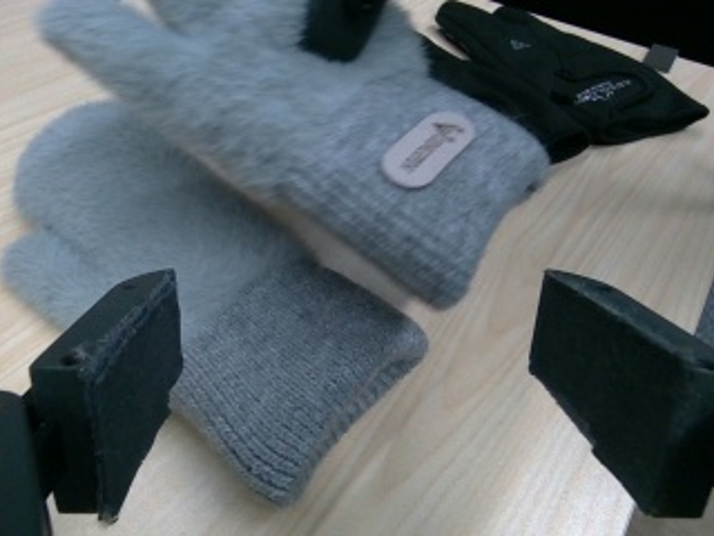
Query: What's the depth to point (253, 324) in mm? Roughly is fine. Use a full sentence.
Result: Point (253, 324) lies at roughly 173 mm from the camera.
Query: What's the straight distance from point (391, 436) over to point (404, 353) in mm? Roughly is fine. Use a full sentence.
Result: The distance of point (391, 436) from point (404, 353) is about 32 mm.
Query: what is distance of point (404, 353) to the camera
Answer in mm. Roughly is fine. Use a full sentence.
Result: The camera sees point (404, 353) at a depth of 174 mm.
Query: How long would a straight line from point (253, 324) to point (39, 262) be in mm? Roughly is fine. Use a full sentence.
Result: A straight line from point (253, 324) to point (39, 262) would be 112 mm long.
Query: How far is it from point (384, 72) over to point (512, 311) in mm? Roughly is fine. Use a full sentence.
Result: Point (512, 311) lies at a distance from point (384, 72) of about 119 mm.
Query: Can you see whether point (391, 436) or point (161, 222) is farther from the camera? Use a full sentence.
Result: Of point (391, 436) and point (161, 222), the camera is farther from point (161, 222).
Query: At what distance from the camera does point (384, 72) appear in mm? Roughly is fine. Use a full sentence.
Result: Point (384, 72) lies at roughly 170 mm from the camera.
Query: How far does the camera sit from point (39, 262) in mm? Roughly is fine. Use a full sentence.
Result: Point (39, 262) appears at a camera distance of 204 mm.
